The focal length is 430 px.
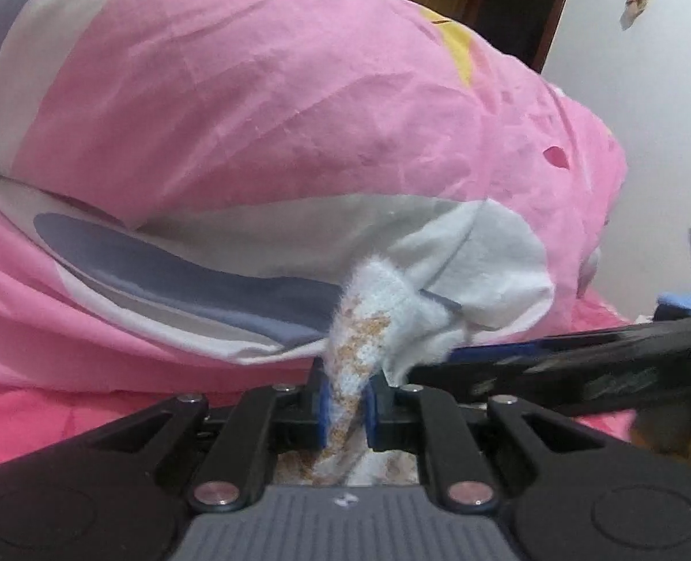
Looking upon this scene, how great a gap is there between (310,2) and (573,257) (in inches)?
12.38

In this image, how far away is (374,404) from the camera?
4.17 inches

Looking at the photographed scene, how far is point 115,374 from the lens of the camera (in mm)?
226

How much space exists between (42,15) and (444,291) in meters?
0.276

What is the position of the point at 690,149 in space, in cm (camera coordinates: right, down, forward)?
(127.3, -46.9, 114.9)

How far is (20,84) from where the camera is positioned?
157 millimetres

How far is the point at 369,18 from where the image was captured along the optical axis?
0.229m

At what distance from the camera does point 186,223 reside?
0.213 m

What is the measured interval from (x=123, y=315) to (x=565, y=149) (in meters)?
0.529

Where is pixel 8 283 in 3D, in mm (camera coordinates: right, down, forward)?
(-193, 3, 191)

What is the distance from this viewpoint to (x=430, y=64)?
0.256 metres

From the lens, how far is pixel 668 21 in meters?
1.136

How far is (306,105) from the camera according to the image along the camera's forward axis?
192 millimetres

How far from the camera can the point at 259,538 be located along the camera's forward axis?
2.00 inches

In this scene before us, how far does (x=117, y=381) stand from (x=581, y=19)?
2.242m

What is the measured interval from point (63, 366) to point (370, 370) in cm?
19.6

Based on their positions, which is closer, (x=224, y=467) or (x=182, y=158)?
(x=224, y=467)

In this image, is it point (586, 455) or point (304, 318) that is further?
point (304, 318)

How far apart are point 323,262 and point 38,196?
0.175m

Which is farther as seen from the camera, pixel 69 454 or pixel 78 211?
pixel 78 211

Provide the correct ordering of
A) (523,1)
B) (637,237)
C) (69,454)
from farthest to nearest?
(523,1)
(637,237)
(69,454)

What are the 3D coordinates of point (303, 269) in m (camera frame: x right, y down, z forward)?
(-0.023, -0.006, 0.239)

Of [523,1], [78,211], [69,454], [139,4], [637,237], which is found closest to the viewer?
[69,454]
